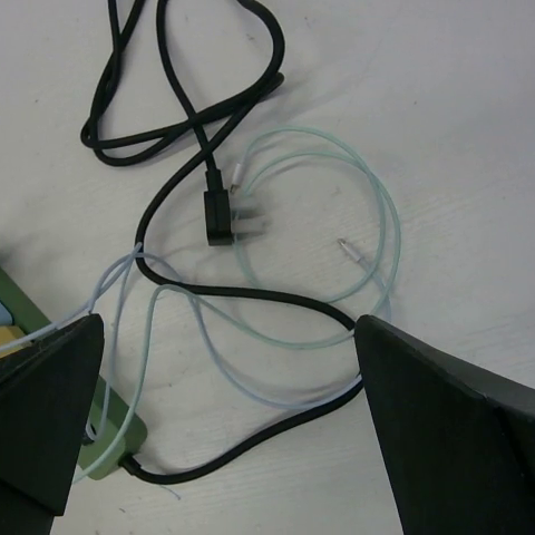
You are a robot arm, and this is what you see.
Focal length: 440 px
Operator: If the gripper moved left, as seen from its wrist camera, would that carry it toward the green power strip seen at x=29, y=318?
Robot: Yes.
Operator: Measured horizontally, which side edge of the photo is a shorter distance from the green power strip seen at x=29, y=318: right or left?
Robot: Left.
